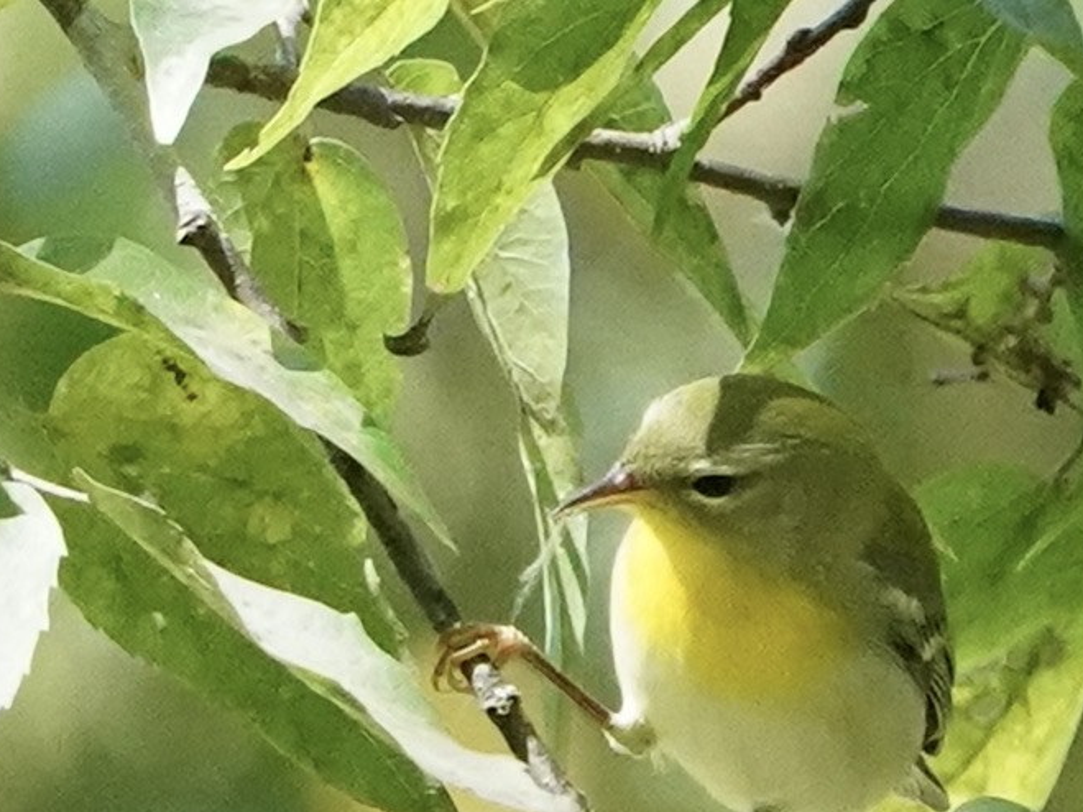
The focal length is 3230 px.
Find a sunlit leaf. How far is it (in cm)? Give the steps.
Pixel: (538, 382)
Edges: (525, 201), (572, 648)
Size in pixels = sqrt((572 - 525)^2 + (648 - 201)^2) = 449 px
Physical size ≈ 5.0 cm
Distance from the camera = focal length * physical size / size in pixels = 3230 * 5.0 / 449 = 36.0 cm
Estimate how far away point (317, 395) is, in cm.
30.4
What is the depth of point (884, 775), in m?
0.47
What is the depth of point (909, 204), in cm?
30.8
